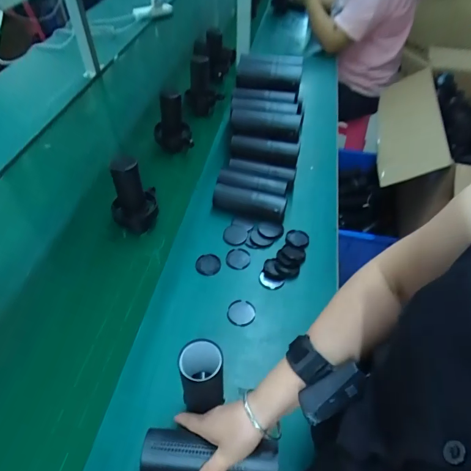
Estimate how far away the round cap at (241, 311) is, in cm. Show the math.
Endpoints: (226, 313), (255, 313)
True size ≈ 5.2 cm
Apparent size = 255 - 226 = 29 px
Focal length ≈ 360 px
Distance = focal length * true size / apparent size = 360 * 5.2 / 29 = 64.6 cm
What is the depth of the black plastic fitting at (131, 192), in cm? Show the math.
Endpoints: (132, 157), (134, 234)
True size ≈ 16.2 cm
Apparent size = sqrt((134 - 132)^2 + (234 - 157)^2) = 77 px
Distance = focal length * true size / apparent size = 360 * 16.2 / 77 = 75.7 cm
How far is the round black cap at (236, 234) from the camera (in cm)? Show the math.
Endpoints: (223, 235), (247, 235)
True size ≈ 5.2 cm
Apparent size = 247 - 223 = 24 px
Distance = focal length * true size / apparent size = 360 * 5.2 / 24 = 78.0 cm
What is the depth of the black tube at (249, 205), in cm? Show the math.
Endpoints: (212, 195), (285, 211)
True size ≈ 16.4 cm
Apparent size = sqrt((285 - 212)^2 + (211 - 195)^2) = 75 px
Distance = focal length * true size / apparent size = 360 * 16.4 / 75 = 78.7 cm
